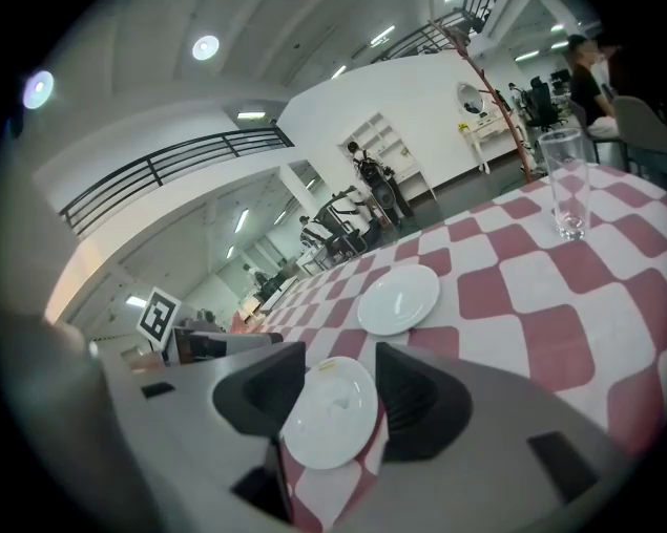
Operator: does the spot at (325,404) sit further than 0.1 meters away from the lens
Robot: yes
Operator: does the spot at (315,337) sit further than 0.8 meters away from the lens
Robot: no
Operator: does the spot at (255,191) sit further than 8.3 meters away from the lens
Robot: no
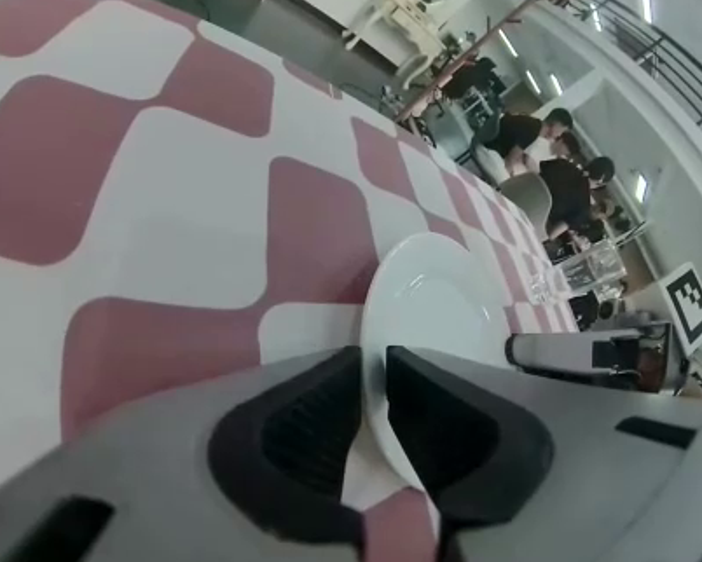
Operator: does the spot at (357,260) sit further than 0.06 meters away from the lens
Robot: yes
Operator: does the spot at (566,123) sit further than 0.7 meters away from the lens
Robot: yes
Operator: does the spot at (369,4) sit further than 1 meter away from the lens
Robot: yes
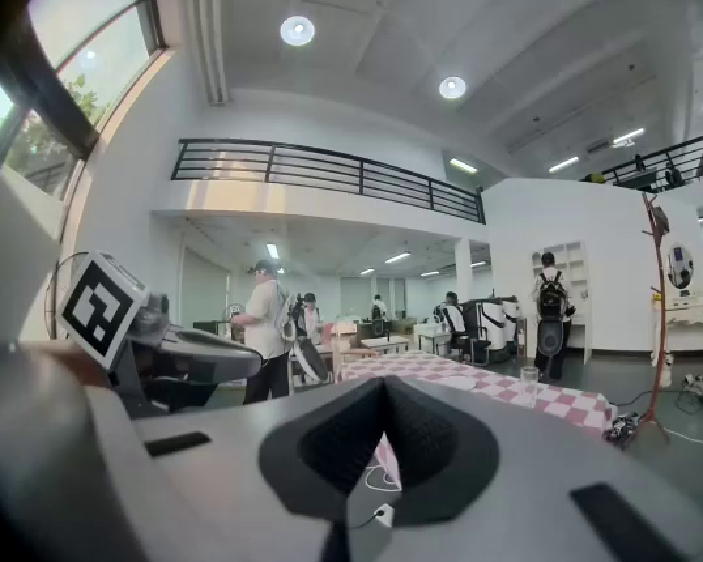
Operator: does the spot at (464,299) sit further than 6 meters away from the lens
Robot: no
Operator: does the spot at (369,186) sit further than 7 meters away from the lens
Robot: no
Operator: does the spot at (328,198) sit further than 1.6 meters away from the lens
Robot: yes
